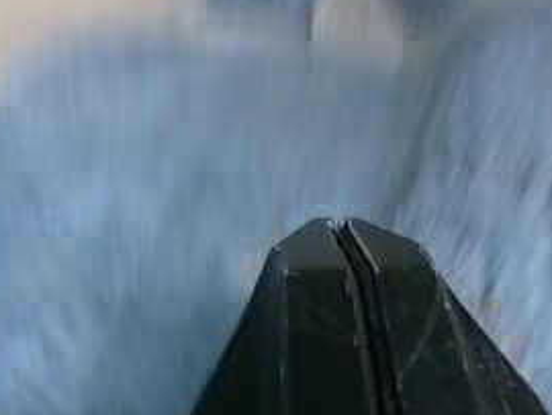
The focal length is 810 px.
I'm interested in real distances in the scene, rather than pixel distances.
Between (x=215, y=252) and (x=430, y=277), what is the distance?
53 mm

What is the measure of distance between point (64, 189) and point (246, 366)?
73 millimetres

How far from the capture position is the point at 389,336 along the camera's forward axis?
0.227ft

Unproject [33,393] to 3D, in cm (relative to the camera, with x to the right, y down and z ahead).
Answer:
(-3.2, 2.4, 10.5)

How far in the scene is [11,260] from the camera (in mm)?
121

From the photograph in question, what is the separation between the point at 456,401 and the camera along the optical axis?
0.210 ft

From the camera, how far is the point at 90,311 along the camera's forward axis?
0.378 ft

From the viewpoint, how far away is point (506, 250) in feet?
0.373

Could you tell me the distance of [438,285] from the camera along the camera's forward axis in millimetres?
75

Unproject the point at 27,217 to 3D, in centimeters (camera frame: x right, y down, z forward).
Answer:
(-3.9, 0.2, 12.8)

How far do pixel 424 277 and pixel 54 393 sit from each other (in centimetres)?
5.5

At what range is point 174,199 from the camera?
0.440ft

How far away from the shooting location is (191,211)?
0.433ft

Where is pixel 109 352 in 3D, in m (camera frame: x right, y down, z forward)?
(-0.023, 0.020, 0.110)

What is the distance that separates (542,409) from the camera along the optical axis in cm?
6.7
